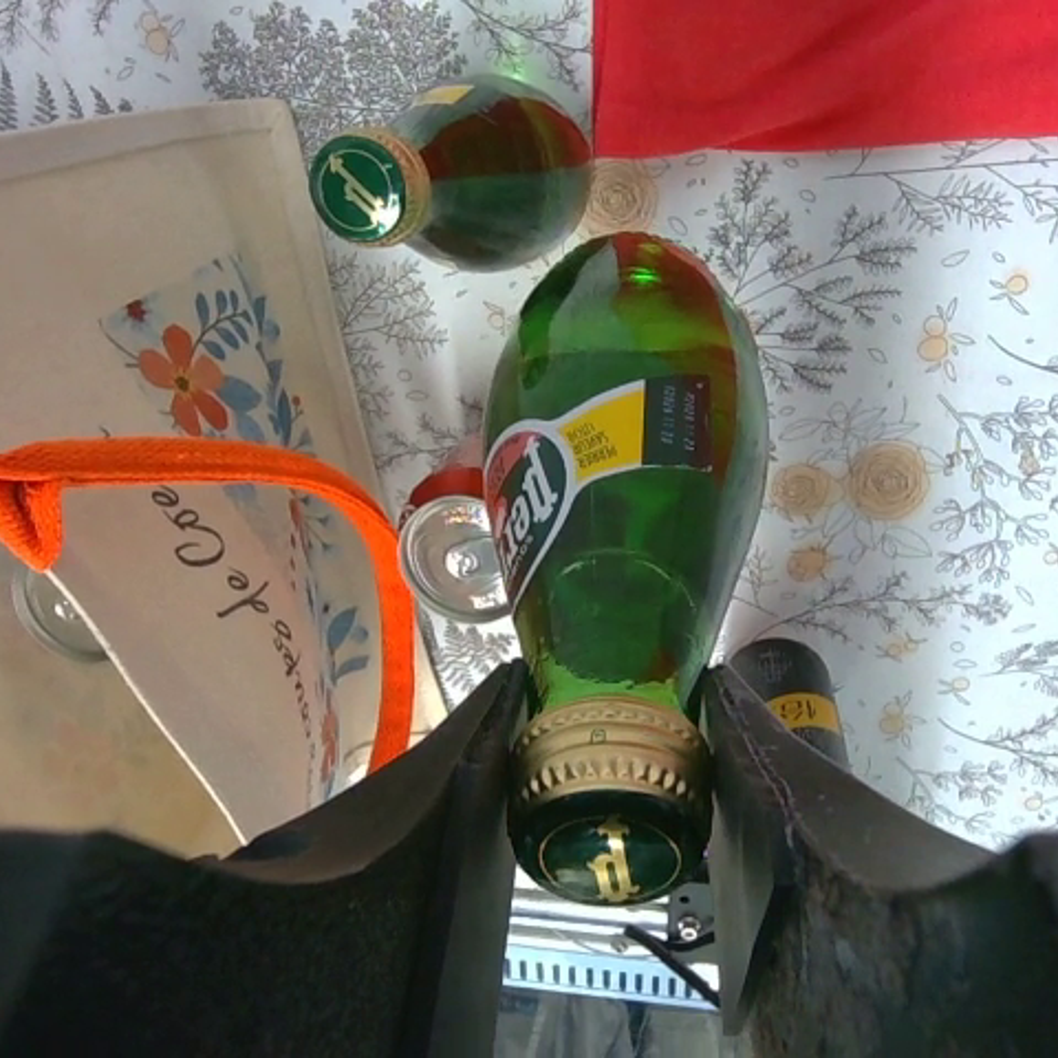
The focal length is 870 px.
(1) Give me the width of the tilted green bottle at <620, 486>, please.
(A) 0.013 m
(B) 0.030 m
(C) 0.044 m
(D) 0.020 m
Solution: C
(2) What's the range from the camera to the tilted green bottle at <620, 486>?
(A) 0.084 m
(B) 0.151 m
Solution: B
